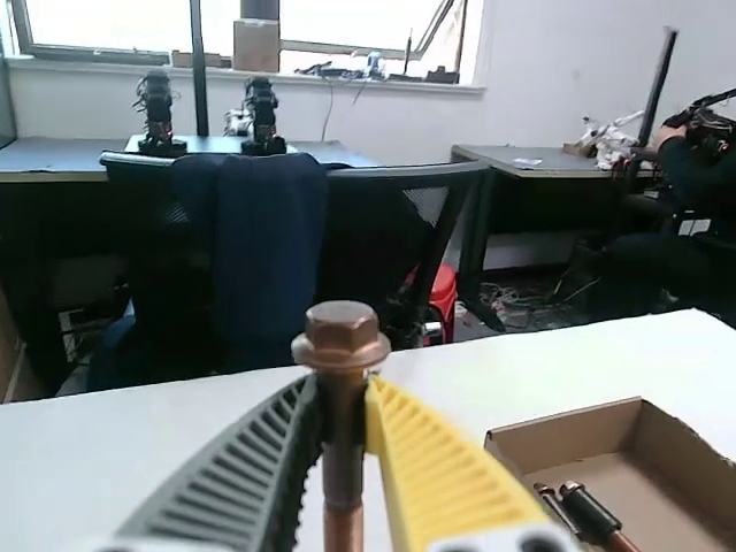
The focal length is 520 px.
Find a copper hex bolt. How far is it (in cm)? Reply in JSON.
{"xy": [340, 344], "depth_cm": 11.7}
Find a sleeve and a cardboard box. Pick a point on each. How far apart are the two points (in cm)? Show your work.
Sleeve: pixel (702, 184), depth ≈ 158.1 cm
Cardboard box: pixel (257, 37), depth ≈ 192.3 cm
Gap in the image plane ≈ 154.8 cm
Depth gap = 192.3 - 158.1 = 34.2 cm
Total distance = √(gap in the image plane² + depth gap²) = √(154.8² + 34.2²) = 158.5 cm
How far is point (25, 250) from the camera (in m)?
1.54
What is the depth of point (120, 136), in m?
1.91
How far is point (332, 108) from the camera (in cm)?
216.1
